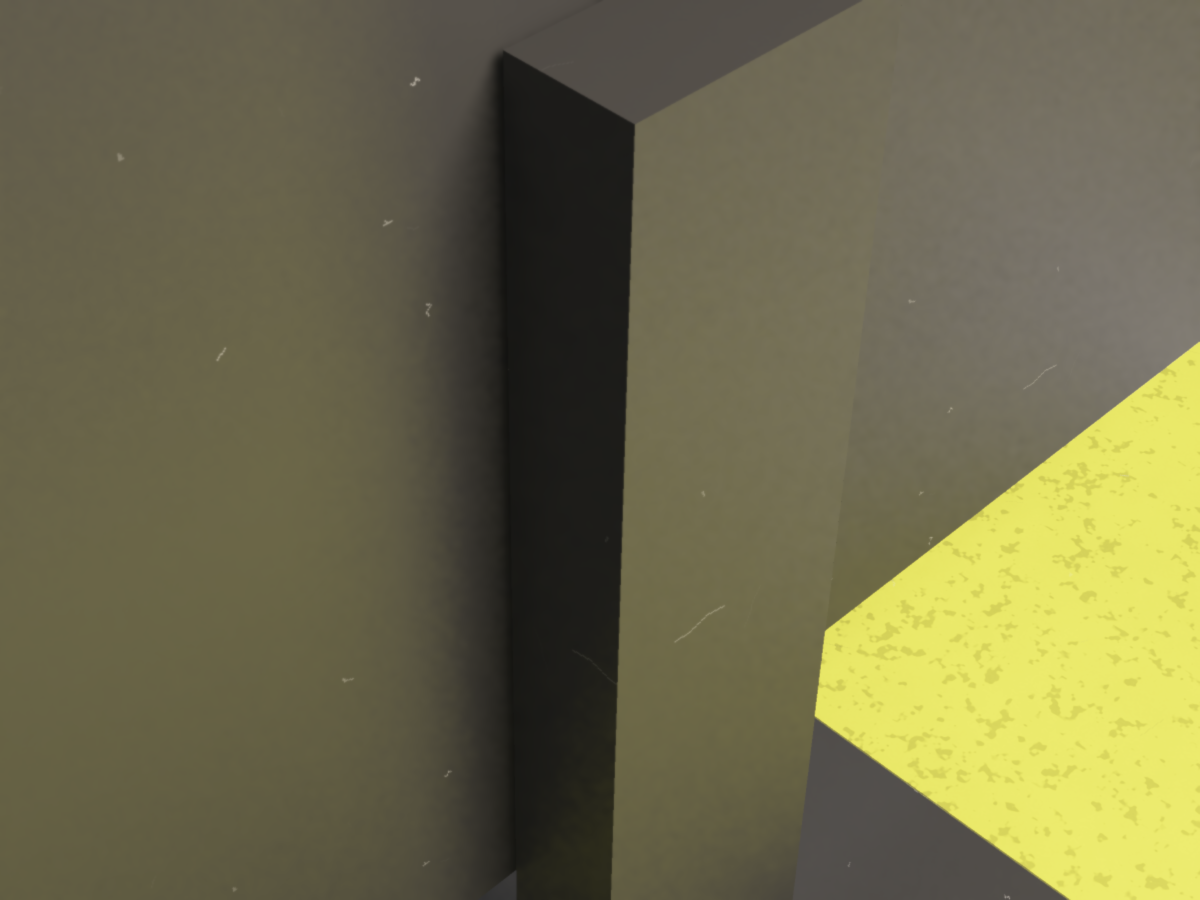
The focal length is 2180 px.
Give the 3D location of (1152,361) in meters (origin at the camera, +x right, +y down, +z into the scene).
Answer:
(0.133, -0.021, 0.525)

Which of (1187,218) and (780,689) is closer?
(780,689)

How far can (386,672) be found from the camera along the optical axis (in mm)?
352

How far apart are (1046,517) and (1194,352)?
0.319 feet

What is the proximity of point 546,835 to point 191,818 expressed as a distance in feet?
0.278

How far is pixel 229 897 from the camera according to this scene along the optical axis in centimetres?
35.1

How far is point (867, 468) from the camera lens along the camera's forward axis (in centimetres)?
44.2

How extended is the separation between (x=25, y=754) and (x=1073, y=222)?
253 millimetres

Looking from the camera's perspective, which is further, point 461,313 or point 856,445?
point 856,445

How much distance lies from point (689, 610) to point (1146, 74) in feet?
0.544

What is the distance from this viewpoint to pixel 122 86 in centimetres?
25.2

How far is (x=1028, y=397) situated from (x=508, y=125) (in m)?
0.212

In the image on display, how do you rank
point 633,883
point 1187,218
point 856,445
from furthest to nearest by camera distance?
point 1187,218, point 856,445, point 633,883

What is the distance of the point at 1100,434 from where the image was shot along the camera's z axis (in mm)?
665

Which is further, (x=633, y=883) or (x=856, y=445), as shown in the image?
(x=856, y=445)

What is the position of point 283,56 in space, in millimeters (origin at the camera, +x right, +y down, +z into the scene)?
(-39, -48, 268)

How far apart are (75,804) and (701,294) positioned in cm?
11.5

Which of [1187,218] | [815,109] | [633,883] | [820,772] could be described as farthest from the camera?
[820,772]

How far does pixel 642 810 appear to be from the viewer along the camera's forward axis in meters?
0.383

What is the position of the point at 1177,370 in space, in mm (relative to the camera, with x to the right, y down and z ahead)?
(182, -25, 688)

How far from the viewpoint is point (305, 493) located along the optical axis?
0.314 m

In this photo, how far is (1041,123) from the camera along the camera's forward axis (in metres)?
0.423

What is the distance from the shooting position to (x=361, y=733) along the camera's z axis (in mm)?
355
